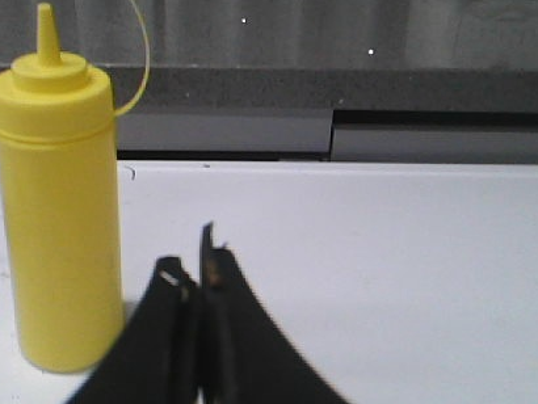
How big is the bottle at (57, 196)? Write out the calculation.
Actual size ~ 20.6 cm
Opposite edges: (47, 4), (67, 372)
Apparent size = sqrt((67 - 47)**2 + (372 - 4)**2) = 369 px
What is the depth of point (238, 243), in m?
0.49
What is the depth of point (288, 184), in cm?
57.2
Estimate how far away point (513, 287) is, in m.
0.44
